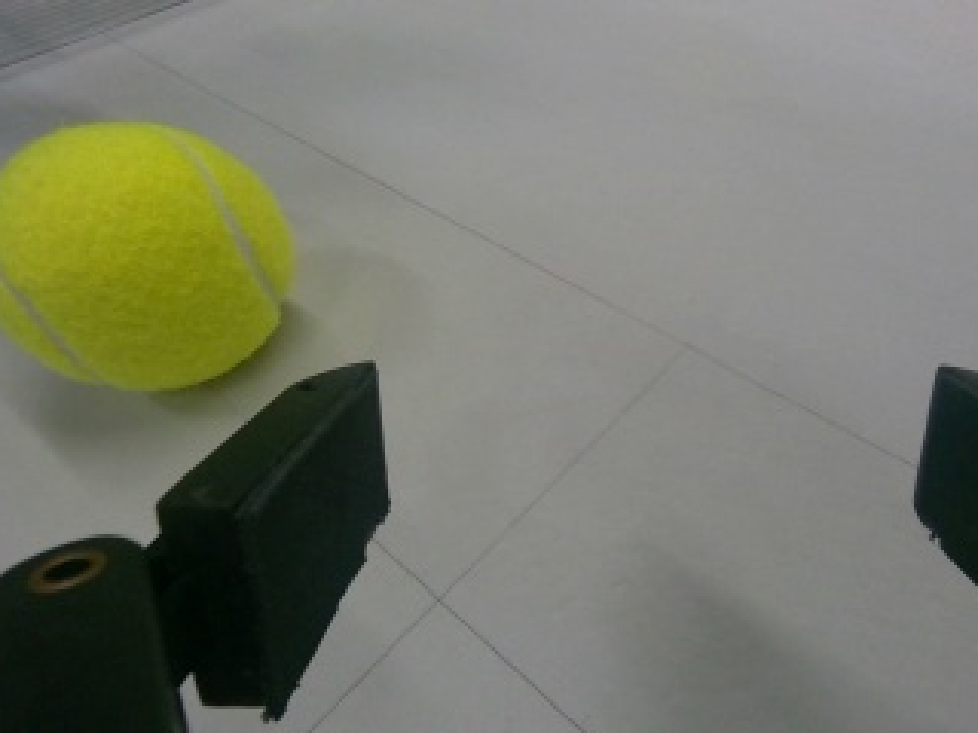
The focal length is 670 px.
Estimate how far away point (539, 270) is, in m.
0.212
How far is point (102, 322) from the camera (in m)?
0.145
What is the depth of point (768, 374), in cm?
18.1
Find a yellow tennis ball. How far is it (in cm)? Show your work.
Location: (126, 255)
Edge pixels: (132, 123), (132, 389)
Apparent span = 389 - 123 = 266 px
Actual span ≈ 6.2 cm
Distance from the camera = focal length * actual span / apparent span = 670 * 6.2 / 266 = 15.6 cm
